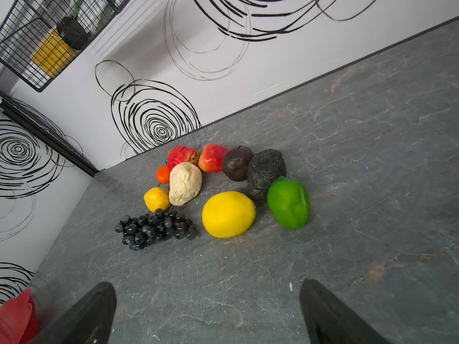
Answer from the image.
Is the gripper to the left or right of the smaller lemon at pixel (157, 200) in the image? right
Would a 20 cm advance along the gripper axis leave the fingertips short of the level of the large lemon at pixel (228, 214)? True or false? false
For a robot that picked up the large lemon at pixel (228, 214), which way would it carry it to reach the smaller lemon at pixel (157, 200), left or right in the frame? left
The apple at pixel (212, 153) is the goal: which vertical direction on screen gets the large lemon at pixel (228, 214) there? up
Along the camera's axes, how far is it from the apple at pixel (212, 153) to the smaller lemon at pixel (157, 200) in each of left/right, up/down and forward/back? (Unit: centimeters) 11.6 cm left, 9.1 cm down, 1.6 cm forward
